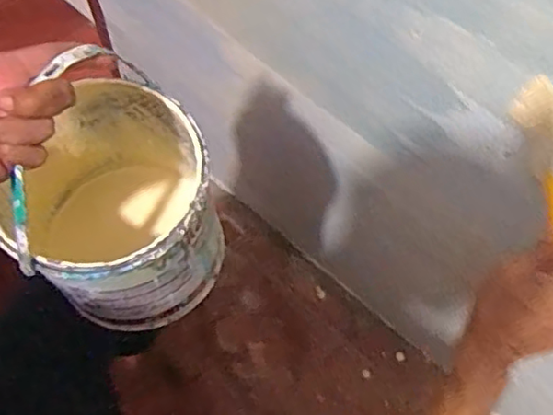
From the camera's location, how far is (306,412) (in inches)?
45.05

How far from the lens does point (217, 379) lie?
1.196 metres

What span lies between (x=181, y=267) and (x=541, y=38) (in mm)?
369

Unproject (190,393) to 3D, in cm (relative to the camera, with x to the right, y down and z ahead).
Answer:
(-16.6, 35.7, 118.8)

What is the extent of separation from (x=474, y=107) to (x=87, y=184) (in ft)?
1.357

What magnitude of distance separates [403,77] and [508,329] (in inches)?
12.35

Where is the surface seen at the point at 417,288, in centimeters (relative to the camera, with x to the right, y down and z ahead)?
(27.1, 15.6, 117.5)

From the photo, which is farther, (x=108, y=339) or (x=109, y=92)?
(x=108, y=339)

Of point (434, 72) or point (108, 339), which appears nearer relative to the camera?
point (434, 72)

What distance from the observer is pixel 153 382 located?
1.190m

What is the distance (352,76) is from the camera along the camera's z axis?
29.50 inches

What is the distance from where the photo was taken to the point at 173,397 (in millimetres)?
1182

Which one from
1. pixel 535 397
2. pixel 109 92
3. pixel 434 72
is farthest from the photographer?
pixel 535 397

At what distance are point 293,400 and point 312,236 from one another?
0.317 meters

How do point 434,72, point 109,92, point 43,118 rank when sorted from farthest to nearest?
point 434,72 → point 109,92 → point 43,118

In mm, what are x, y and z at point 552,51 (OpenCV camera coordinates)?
(239, -135, 524)

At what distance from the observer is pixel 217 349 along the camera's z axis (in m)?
1.216

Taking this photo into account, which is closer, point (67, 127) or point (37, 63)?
point (37, 63)

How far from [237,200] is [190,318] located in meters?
0.255

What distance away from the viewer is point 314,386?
1167mm

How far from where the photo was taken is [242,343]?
1216mm

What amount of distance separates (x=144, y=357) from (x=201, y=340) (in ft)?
0.365

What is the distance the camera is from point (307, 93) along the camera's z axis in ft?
2.714
